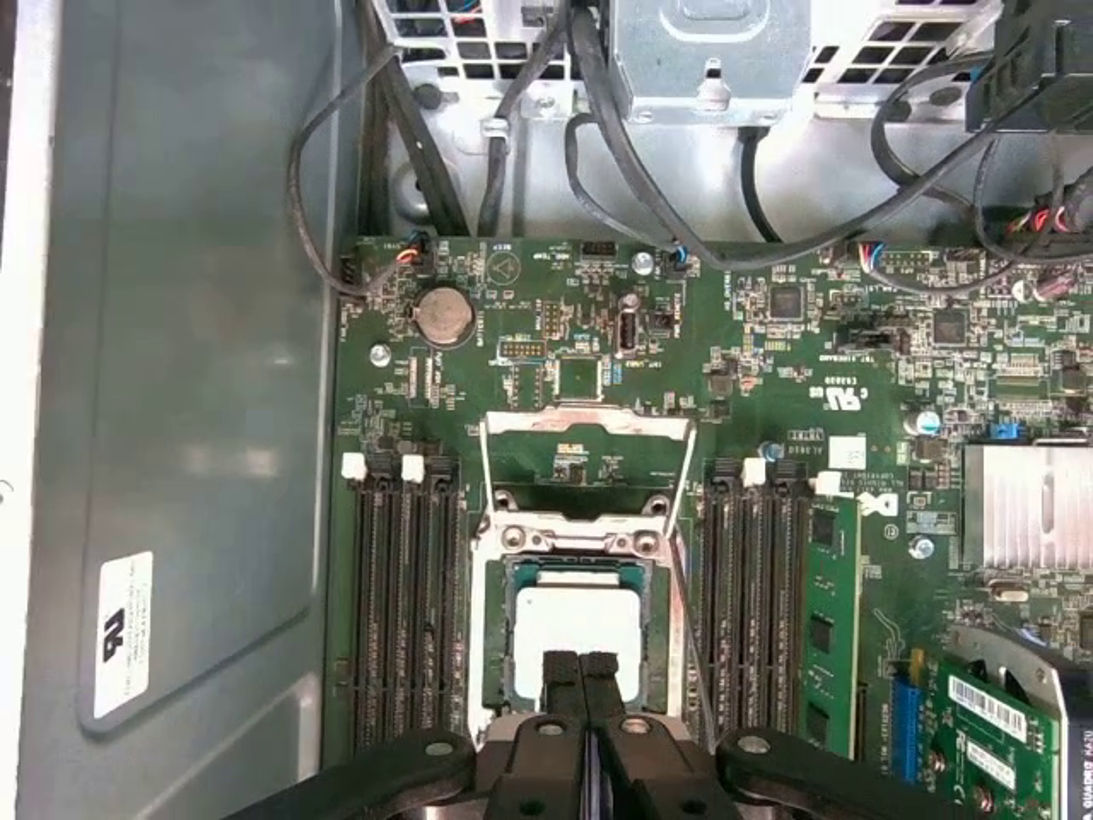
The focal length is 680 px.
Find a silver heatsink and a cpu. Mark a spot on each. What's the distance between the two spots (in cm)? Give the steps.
Silver heatsink: at (1025, 503), depth: about 22.7 cm
Cpu: at (572, 624), depth: about 23.3 cm
Offset in the image plane: about 15.9 cm
Depth offset = 23.3 - 22.7 = 0.6 cm
Total distance = sqrt(offset in the image plane^2 + depth offset^2) = sqrt(15.9^2 + 0.6^2) = 15.9 cm
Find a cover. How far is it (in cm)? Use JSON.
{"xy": [581, 535], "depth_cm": 23.5}
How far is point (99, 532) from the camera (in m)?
0.128
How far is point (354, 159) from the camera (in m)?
0.258
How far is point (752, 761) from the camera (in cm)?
10.3
